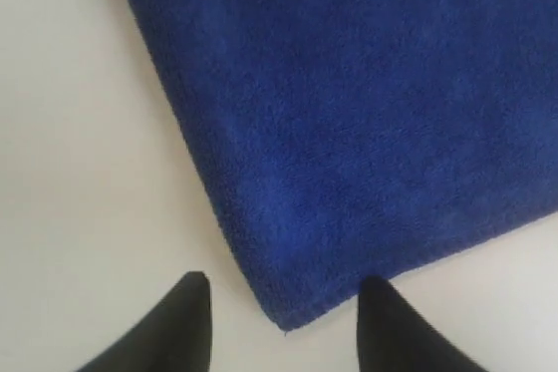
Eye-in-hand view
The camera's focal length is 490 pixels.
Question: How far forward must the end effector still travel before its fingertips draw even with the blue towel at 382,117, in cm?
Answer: The gripper's remaining advance to be level with the blue towel at 382,117 is 7cm.

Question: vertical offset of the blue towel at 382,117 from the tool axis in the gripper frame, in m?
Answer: In the end effector's frame, the vertical correction needed to align with the blue towel at 382,117 is 0.03m up.

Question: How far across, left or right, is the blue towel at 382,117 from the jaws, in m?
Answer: Taken left-right from the claw, the blue towel at 382,117 is located 0.04m to the right.

